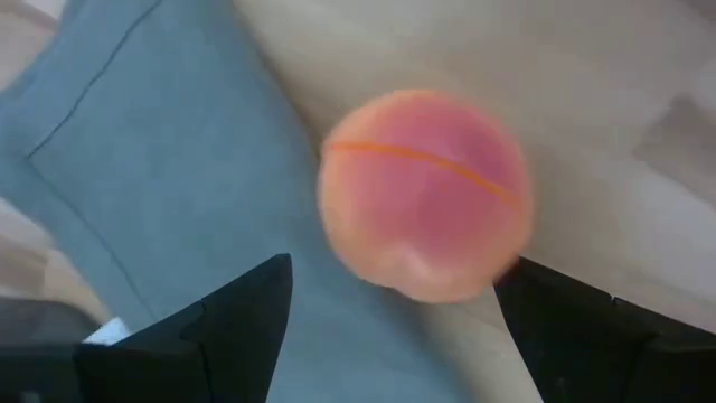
Distance of the spot at x=479, y=303 from the lens?
Answer:
0.125 m
Depth to the spot at x=263, y=279, please.
Answer:
0.085 m
The spot at x=216, y=325 closer than the spot at x=491, y=272? (Y/N)
Answer:
Y
How much is the distance from the spot at x=241, y=127 to the spot at x=479, y=303?
Answer:
0.097 m
